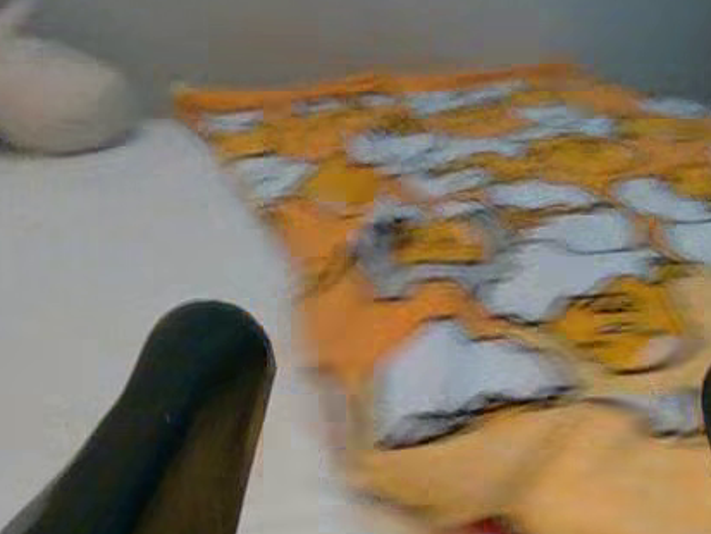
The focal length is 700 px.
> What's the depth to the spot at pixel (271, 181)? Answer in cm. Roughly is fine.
82 cm
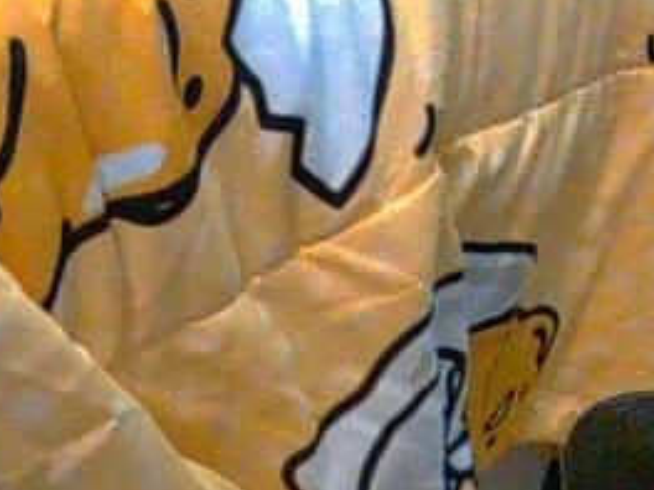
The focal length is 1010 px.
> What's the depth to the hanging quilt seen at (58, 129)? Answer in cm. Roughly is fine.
31 cm
